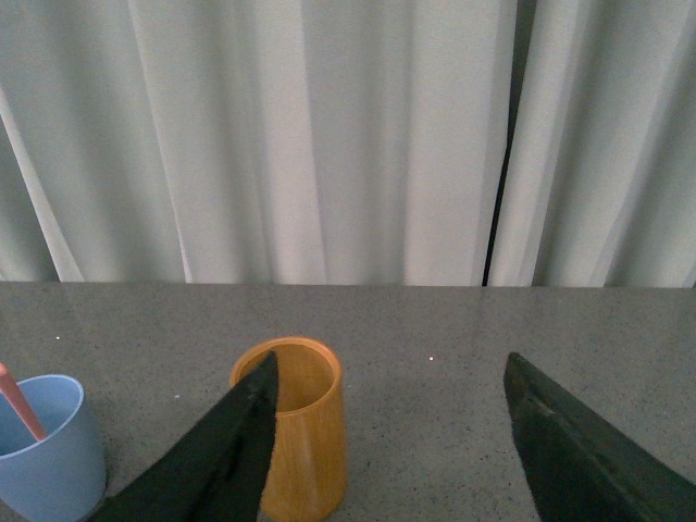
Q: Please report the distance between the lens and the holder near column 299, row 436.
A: ~29.0 centimeters
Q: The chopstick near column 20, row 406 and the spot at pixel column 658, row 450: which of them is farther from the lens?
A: the spot at pixel column 658, row 450
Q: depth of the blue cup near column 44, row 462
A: ~29.7 centimeters
